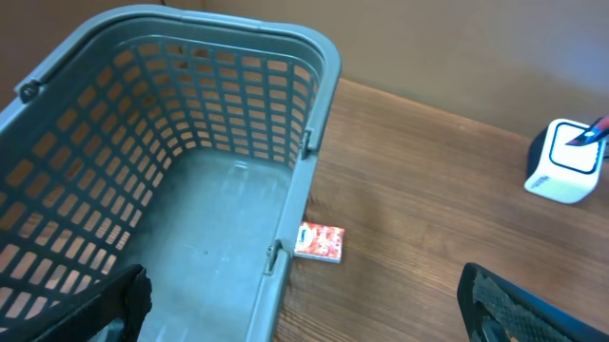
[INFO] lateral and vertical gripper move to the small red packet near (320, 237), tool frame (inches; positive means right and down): [0.9, 9.1]
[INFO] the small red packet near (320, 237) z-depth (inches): 18.8
